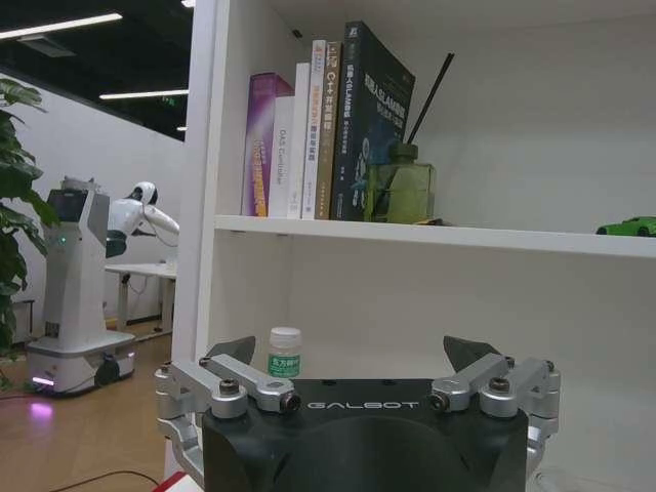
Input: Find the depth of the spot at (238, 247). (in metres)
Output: 0.57
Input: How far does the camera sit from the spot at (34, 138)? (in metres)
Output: 3.47
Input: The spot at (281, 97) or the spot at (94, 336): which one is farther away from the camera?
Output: spot at (94, 336)
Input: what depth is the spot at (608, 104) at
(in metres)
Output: 0.57
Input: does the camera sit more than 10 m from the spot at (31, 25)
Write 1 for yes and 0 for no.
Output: 0
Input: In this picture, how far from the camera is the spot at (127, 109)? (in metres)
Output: 6.63
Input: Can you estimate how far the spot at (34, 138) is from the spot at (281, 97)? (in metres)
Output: 3.91
